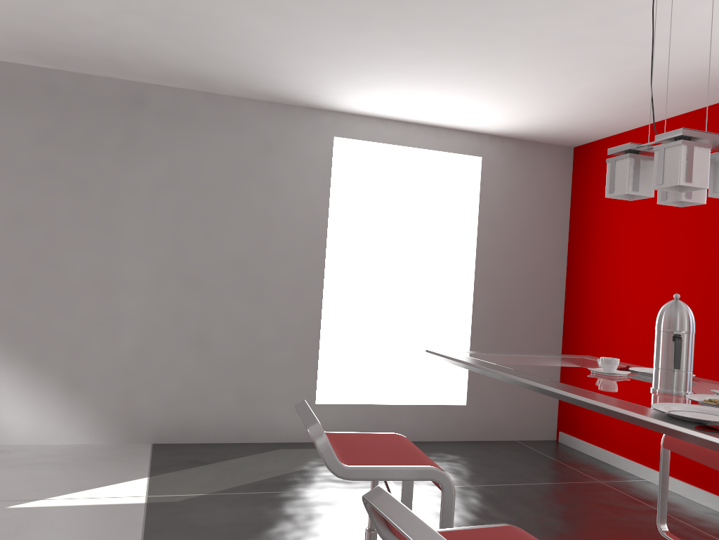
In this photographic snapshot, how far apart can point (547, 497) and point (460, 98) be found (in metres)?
2.71

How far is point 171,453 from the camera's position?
4294 millimetres

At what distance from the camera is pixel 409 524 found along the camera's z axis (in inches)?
42.0

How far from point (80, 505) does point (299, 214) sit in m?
2.49

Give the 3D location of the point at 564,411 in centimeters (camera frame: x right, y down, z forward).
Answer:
(178, 123, 542)

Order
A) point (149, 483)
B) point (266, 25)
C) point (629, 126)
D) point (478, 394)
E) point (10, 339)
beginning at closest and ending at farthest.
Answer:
point (266, 25)
point (149, 483)
point (10, 339)
point (629, 126)
point (478, 394)

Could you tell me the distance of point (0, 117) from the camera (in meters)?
4.23

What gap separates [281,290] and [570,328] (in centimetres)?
254

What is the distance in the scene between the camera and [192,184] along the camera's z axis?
460 cm

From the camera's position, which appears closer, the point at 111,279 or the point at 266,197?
the point at 111,279

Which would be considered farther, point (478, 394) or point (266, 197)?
point (478, 394)

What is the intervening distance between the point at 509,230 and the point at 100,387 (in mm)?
3474

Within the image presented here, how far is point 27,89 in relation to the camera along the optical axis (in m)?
4.28

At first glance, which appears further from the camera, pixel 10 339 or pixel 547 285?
pixel 547 285

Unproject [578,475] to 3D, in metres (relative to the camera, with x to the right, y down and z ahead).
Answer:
(1.56, 1.46, 4.44)

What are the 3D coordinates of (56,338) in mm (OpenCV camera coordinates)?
(-2106, 476, 4327)

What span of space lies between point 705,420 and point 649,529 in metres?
2.60

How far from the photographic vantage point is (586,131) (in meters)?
5.02

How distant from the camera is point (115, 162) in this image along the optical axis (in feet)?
14.6

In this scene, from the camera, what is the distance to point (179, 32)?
11.6ft

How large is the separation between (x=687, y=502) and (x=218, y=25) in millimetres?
4075

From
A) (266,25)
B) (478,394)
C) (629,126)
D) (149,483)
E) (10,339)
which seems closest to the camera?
(266,25)

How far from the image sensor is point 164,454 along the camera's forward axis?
4.27 m
